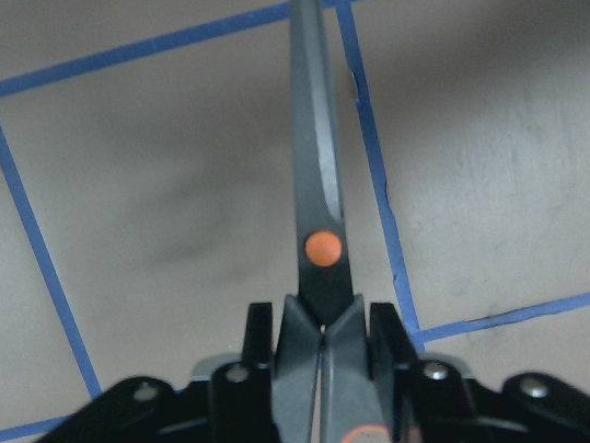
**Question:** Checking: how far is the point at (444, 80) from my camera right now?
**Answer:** 13.0 inches

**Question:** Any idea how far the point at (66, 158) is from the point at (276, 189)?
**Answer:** 5.5 inches

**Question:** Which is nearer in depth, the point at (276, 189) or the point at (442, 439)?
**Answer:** The point at (442, 439)

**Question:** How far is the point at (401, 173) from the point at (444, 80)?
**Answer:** 2.6 inches

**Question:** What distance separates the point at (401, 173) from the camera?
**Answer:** 13.5 inches

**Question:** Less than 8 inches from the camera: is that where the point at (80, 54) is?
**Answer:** No

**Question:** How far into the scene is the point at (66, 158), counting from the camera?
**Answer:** 13.1 inches

